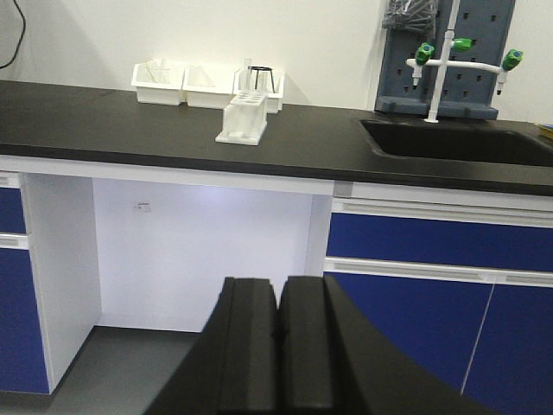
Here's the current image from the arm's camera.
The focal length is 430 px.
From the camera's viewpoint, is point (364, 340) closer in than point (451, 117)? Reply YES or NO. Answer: YES.
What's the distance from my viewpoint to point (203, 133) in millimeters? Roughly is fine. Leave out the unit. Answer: 1048
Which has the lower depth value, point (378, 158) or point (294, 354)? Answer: point (294, 354)
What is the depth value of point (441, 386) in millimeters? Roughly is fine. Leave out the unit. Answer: 71
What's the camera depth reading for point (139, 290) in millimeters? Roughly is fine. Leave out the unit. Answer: 1394
